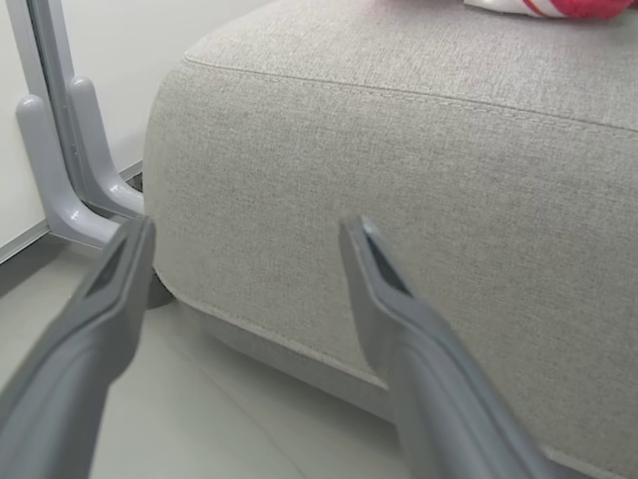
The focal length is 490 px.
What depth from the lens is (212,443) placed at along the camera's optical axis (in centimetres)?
47.3

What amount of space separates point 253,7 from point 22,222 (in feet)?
2.025

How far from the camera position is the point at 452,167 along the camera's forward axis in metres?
0.284

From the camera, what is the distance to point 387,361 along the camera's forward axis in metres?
0.086

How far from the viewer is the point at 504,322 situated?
30.9 centimetres

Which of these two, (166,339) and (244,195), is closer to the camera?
(244,195)

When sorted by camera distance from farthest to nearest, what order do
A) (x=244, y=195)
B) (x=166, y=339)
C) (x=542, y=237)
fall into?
(x=166, y=339), (x=244, y=195), (x=542, y=237)

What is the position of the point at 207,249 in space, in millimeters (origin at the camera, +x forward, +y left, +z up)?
(396, 92, -9)

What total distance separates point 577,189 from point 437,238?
0.077 meters

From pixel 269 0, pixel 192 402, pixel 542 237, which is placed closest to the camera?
pixel 542 237

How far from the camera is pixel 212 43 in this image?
37.5 centimetres

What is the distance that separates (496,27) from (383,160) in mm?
123

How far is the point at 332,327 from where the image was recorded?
14.80 inches

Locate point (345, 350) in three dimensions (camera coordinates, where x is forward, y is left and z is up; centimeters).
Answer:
(38.6, -2.0, -8.5)

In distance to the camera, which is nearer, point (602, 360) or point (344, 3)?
point (602, 360)

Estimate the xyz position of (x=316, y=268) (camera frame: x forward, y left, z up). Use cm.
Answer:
(35.3, 0.2, -2.1)

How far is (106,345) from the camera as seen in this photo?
0.076 metres

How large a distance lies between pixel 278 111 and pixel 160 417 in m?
0.344

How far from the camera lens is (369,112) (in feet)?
0.981

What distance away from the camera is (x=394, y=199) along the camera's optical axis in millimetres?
302

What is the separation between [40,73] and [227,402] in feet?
1.448

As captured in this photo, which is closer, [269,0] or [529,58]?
[529,58]

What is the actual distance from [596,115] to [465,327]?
144mm
